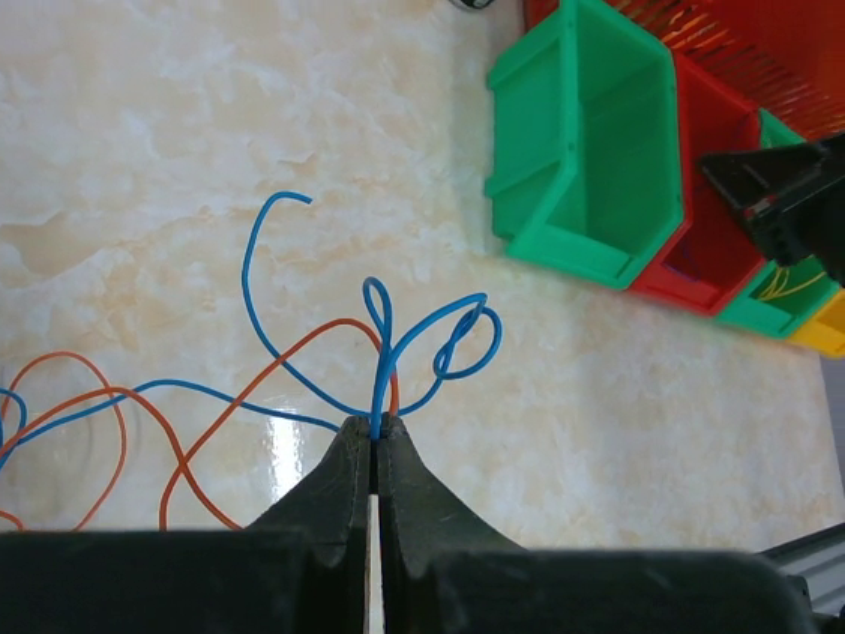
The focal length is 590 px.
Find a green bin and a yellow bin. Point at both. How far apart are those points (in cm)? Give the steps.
Green bin: at (616, 92), depth ≈ 47.0 cm
Yellow bin: at (823, 332), depth ≈ 58.7 cm
Offset in the image plane ≈ 32.1 cm
Depth offset = 58.7 - 47.0 = 11.7 cm
Straight-line distance = sqrt(offset in the image plane^2 + depth offset^2) = sqrt(32.1^2 + 11.7^2) = 34.2 cm
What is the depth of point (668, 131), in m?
0.426
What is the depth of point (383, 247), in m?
0.374
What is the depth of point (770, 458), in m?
0.580
